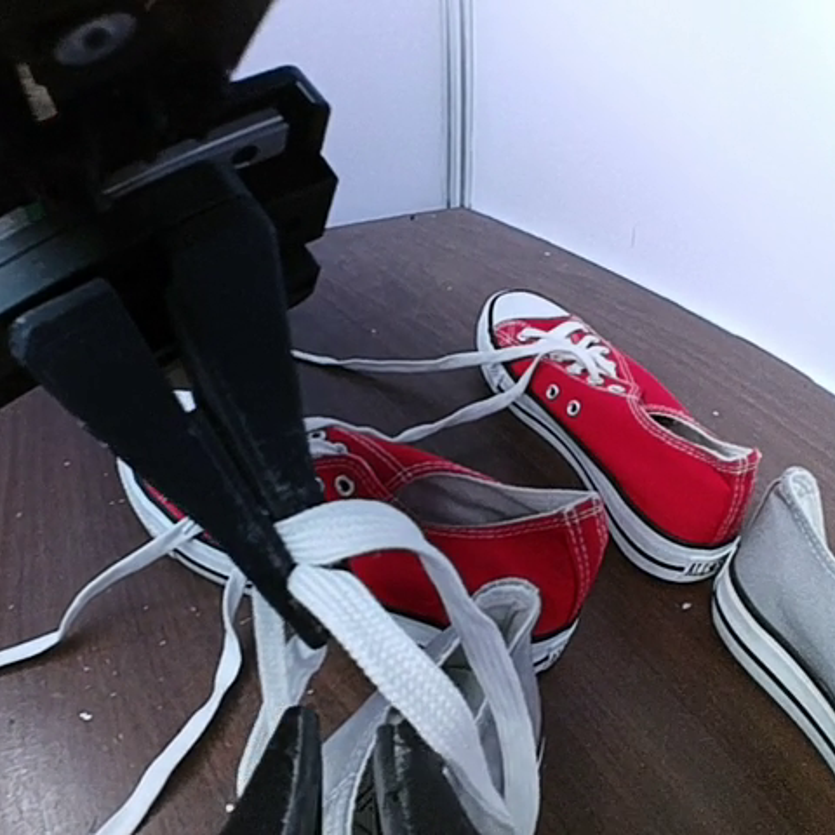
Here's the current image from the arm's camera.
1. Seen from the camera, in which direction would pushing the red sneaker seen at column 501, row 531 sideways never bring it nearer to the grey shoe seen at column 795, row 618: left or right?
Left
2. If the grey shoe seen at column 795, row 618 were pushed directly away from the red sneaker seen at column 501, row 531, would it move to the left or right in the image?
Right
